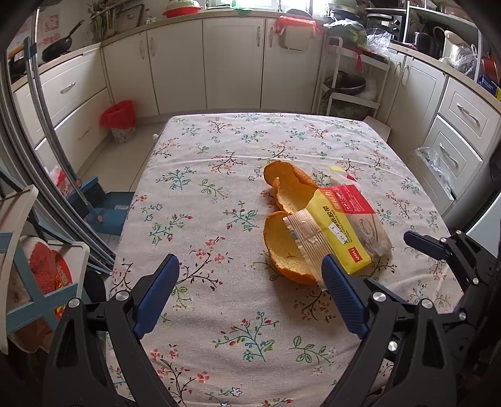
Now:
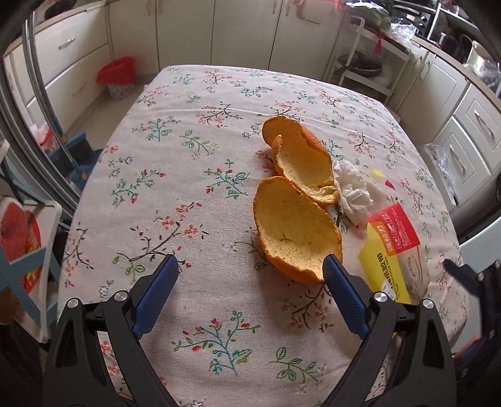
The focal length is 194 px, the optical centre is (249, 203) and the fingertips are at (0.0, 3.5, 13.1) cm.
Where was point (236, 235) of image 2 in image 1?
[254, 257]
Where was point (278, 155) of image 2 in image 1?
[278, 193]
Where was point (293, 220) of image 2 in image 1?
[294, 242]
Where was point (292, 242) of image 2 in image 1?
[296, 258]
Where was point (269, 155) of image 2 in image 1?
[271, 193]
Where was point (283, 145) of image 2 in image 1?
[281, 185]
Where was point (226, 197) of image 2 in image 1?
[243, 231]
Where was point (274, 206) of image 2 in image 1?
[279, 233]
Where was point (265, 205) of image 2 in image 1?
[272, 233]
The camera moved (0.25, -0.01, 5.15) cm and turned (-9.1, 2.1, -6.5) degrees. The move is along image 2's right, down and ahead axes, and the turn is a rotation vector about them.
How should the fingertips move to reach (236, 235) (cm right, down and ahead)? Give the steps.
Match in image 1: (254, 257)
Lens distortion: too large to triangulate
Estimated depth ≈ 14.2 cm
Right of the camera = (x − centre x) × depth ÷ focal length = (236 − 249) × 14.2 ÷ 194 = -1.0 cm
Down from the camera = (y − centre y) × depth ÷ focal length = (235 − 203) × 14.2 ÷ 194 = 2.3 cm
From the fingertips = (right, down, depth) − fingertips = (-1.0, 2.3, 14.2) − (0.0, 3.5, 13.1) = (-1.0, -1.2, 1.1) cm
Between the fingers? maybe
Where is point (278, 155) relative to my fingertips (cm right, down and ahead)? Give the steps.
Match in image 1: (278, 193)
Lens distortion: too large to triangulate
Estimated depth ≈ 15.7 cm
Right of the camera ≈ 2.5 cm
Down from the camera ≈ -4.0 cm
From the fingertips = (right, down, depth) − fingertips = (2.5, -4.0, 15.7) − (0.0, 3.5, 13.1) = (2.5, -7.5, 2.6) cm
Between the fingers? no
